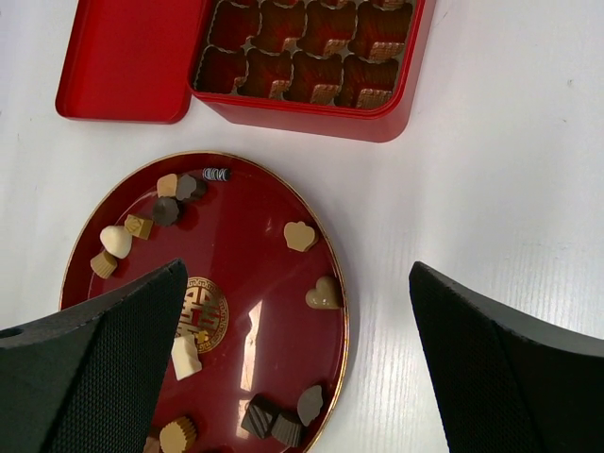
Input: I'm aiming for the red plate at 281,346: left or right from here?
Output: left
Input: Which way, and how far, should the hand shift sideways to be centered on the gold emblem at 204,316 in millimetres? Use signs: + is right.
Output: -89
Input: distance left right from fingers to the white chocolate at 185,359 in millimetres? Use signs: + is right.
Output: -101
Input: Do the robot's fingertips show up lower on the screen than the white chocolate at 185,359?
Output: no
